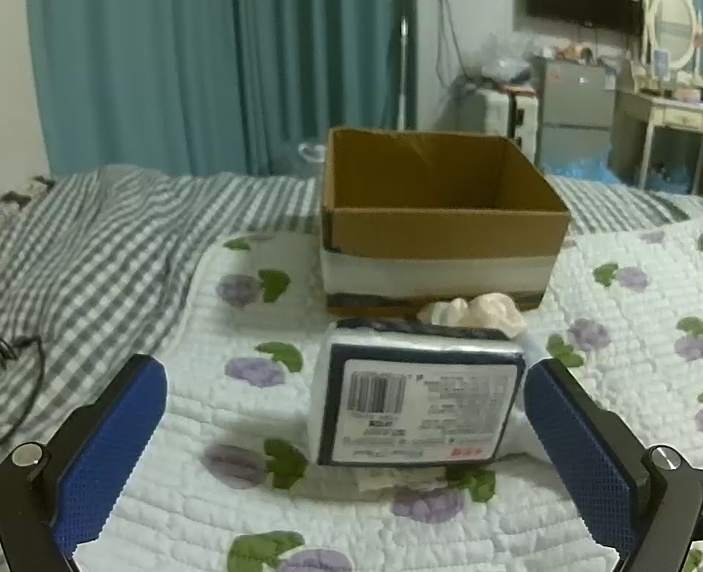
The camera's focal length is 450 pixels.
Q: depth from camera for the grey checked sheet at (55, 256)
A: about 1.6 ft
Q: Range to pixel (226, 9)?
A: about 5.7 ft
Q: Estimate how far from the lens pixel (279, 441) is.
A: about 1.0 ft
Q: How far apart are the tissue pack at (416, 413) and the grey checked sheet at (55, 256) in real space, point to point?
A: about 1.7 ft
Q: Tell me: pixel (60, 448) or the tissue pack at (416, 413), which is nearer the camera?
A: pixel (60, 448)
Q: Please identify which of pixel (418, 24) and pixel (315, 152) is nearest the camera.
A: pixel (315, 152)
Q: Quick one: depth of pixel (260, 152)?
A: about 7.3 ft
